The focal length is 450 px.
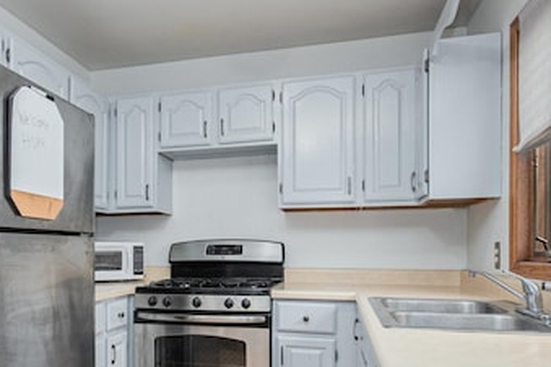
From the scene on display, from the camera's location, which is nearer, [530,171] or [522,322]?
[522,322]

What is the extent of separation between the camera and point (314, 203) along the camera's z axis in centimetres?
281

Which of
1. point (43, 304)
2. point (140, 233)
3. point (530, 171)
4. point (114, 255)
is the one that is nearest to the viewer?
point (43, 304)

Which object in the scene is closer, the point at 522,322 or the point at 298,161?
the point at 522,322

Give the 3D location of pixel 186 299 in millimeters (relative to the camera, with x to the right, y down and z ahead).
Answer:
(-502, 648, 2403)

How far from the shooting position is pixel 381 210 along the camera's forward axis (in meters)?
3.05

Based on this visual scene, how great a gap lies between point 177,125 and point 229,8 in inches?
30.0

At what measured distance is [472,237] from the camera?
2879 mm

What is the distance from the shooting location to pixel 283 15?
111 inches

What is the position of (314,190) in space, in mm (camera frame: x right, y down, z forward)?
(214, 57, 2818)

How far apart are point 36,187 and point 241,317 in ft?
4.40

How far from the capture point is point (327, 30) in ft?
9.98

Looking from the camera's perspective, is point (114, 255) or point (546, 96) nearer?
point (546, 96)

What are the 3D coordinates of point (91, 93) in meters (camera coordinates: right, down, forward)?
(-1.18, -0.57, 2.82)

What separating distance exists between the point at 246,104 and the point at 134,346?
5.36 feet

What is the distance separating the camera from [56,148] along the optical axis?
5.08 ft

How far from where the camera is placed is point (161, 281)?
2.89 meters

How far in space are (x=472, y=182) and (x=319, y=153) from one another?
2.74ft

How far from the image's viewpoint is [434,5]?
286 centimetres

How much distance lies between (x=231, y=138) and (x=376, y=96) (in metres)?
0.88

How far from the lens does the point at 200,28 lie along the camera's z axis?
2891 mm

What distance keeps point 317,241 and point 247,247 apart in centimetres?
47

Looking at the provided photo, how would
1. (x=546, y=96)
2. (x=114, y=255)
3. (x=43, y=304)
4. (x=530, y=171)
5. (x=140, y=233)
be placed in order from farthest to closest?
(x=140, y=233) > (x=114, y=255) > (x=530, y=171) > (x=546, y=96) > (x=43, y=304)
